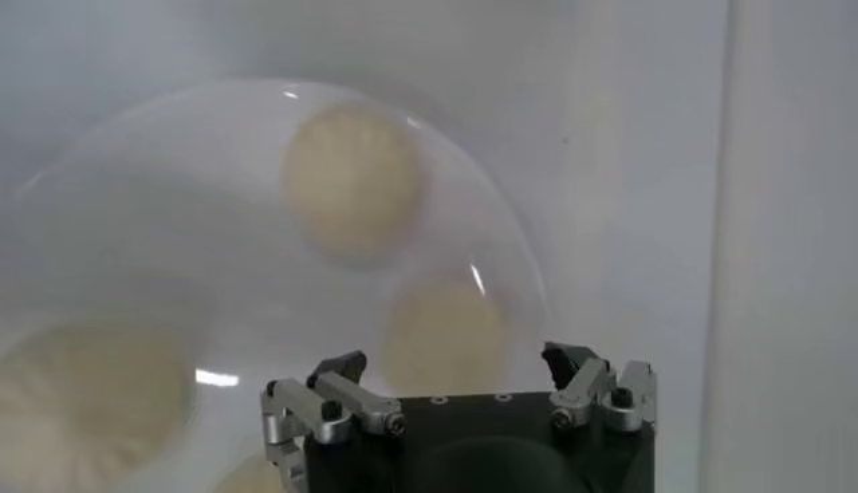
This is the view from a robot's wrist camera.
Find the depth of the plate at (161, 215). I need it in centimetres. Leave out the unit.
24.7
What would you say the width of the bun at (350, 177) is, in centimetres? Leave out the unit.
8.5
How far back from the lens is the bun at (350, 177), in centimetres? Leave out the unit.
28.0
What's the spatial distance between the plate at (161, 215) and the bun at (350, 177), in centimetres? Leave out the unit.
10.9
